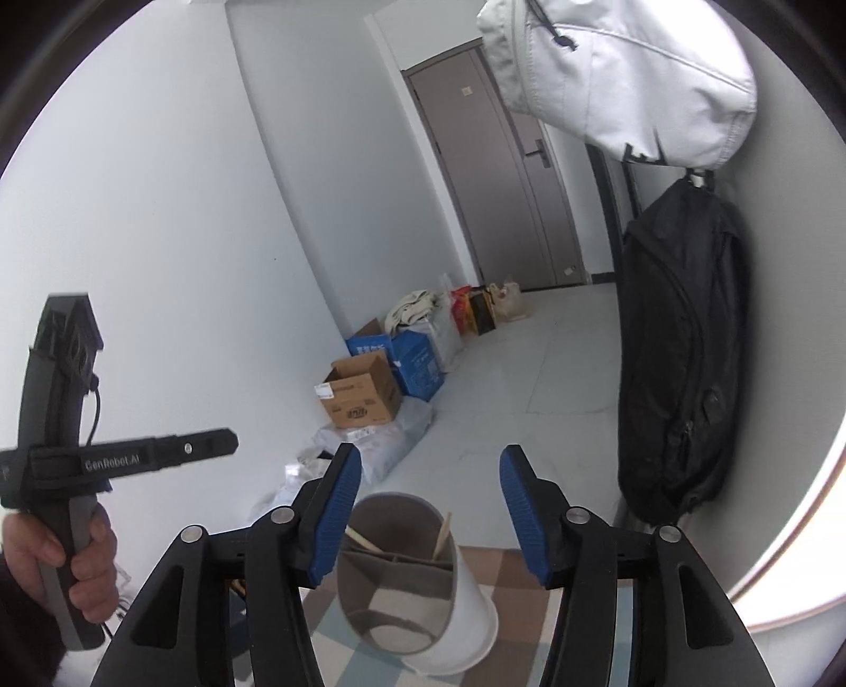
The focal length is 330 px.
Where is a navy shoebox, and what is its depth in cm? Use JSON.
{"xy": [410, 351], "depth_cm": 129.7}
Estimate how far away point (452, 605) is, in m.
0.176
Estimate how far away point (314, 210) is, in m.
1.204
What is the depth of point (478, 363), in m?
1.539
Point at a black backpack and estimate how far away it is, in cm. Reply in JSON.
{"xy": [686, 275], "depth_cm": 21.5}
